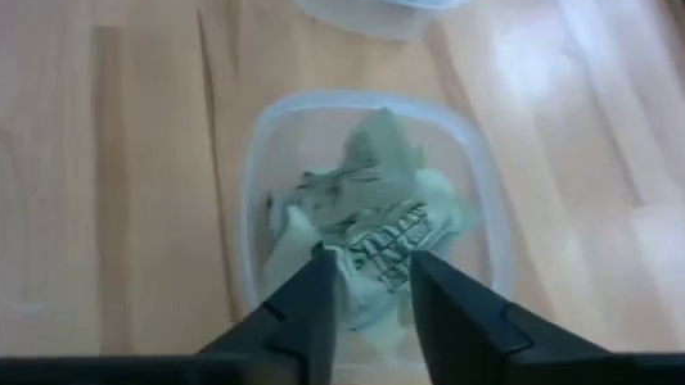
**what is distance of point x=23, y=216 to the camera**
0.145 meters

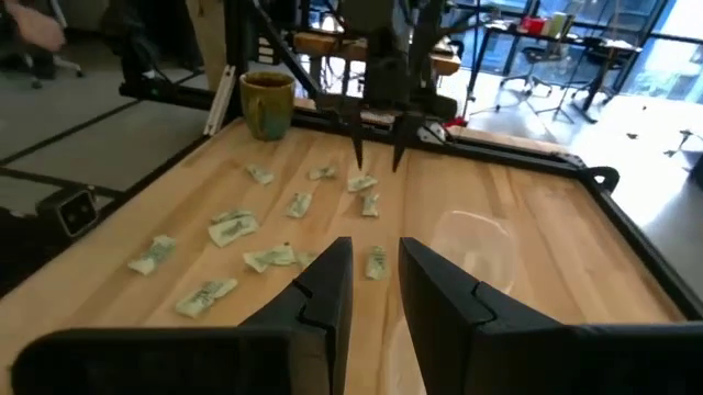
**what is distance of point x=607, y=114 to the camera**
4.030 meters

